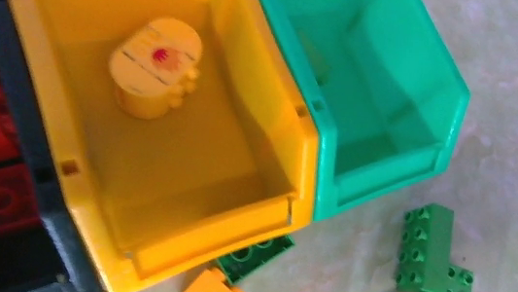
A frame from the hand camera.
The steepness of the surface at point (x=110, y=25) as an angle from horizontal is 88°.
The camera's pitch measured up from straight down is 26°.
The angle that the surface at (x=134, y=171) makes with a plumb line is 89°.
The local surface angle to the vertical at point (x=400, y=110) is 2°.
